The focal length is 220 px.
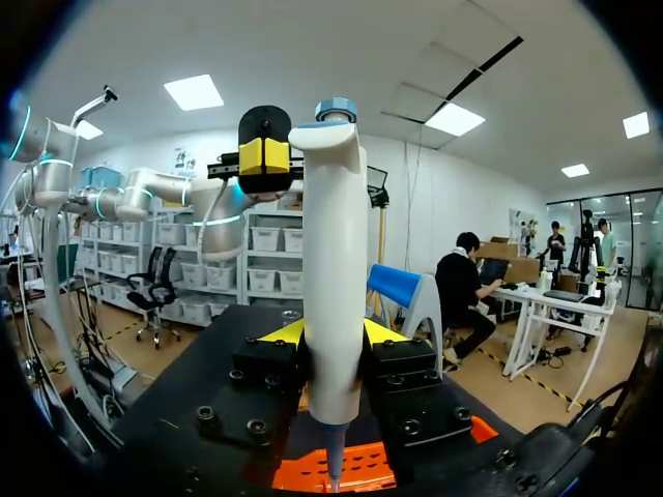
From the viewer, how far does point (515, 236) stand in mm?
3278

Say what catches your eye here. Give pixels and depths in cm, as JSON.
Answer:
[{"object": "pipette", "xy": [332, 259], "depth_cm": 8.0}]

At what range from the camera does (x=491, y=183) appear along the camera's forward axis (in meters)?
3.201

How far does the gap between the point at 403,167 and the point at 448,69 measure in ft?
5.492

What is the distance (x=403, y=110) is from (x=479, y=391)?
288.9 cm

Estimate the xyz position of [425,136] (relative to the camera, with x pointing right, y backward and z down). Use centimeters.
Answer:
(126.6, -265.5, -149.6)

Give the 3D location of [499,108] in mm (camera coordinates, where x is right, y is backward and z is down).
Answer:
(1823, -1562, -1485)

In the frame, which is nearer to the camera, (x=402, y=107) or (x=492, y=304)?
(x=402, y=107)

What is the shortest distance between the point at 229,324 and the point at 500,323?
335.6 cm

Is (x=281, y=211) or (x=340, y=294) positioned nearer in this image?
(x=340, y=294)

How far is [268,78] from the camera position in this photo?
163.1cm

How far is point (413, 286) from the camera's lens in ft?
1.293

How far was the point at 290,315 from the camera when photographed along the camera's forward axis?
696 millimetres

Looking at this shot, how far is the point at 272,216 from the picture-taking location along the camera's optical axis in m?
2.515

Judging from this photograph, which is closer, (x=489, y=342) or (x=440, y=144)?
(x=489, y=342)

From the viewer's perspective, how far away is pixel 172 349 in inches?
56.74

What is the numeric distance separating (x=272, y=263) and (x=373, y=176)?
4.823 ft

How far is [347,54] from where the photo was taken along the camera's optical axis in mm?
1328
